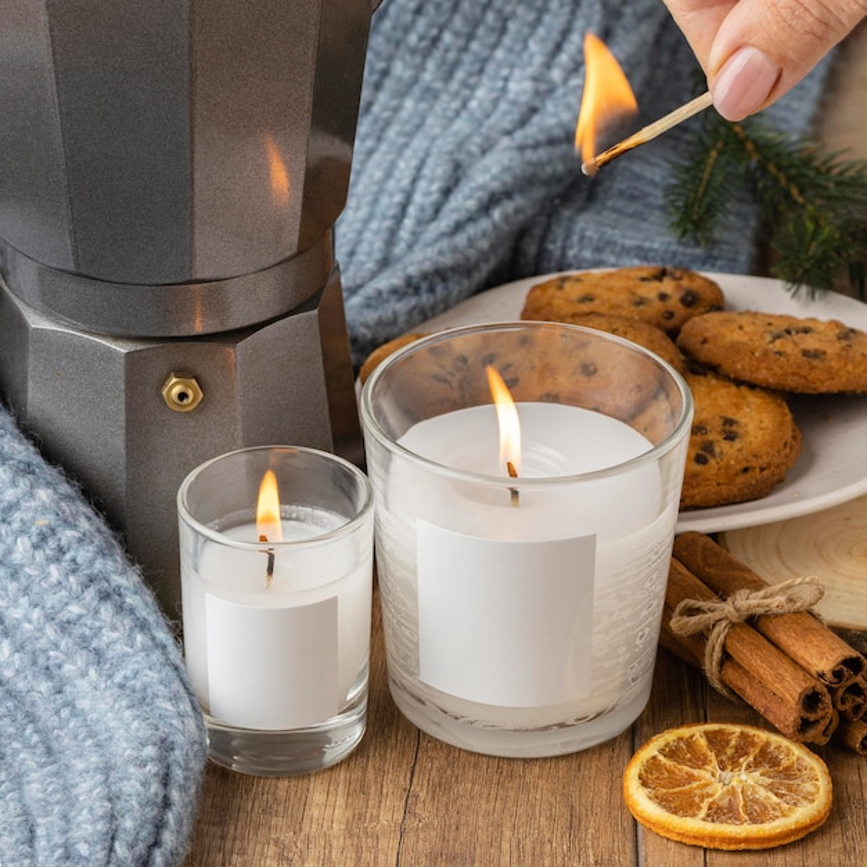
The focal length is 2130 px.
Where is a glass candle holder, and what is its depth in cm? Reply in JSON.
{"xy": [524, 533], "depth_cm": 53.1}
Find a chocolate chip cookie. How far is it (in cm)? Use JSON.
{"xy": [626, 295], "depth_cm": 71.0}
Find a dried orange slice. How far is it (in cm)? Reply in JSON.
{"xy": [726, 787], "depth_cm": 53.5}
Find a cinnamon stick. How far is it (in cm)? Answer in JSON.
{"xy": [752, 666], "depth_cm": 56.1}
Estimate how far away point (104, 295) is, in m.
0.565
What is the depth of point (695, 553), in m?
0.608
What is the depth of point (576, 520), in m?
0.532
